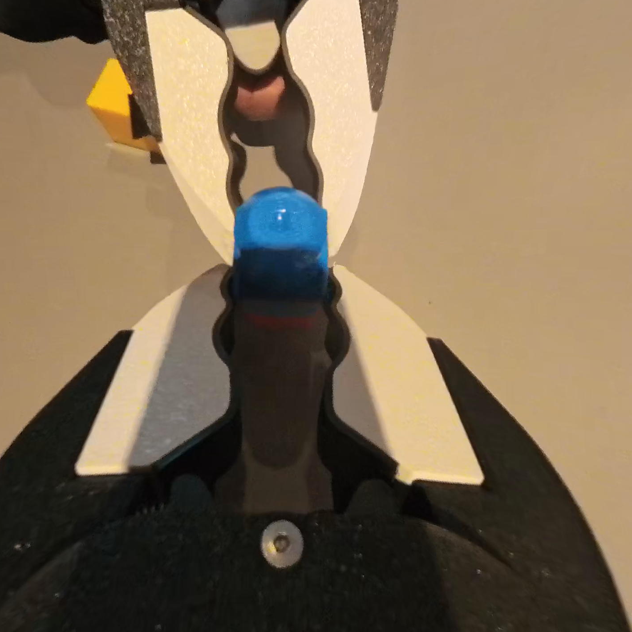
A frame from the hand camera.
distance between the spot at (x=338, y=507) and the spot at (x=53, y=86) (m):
0.30
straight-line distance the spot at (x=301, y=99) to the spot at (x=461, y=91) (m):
0.15
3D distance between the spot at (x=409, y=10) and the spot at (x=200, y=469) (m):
0.30
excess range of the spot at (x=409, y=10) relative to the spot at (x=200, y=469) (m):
0.16
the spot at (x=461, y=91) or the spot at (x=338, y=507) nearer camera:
spot at (x=338, y=507)
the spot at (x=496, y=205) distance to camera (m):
0.21
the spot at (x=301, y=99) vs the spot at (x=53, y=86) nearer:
spot at (x=301, y=99)
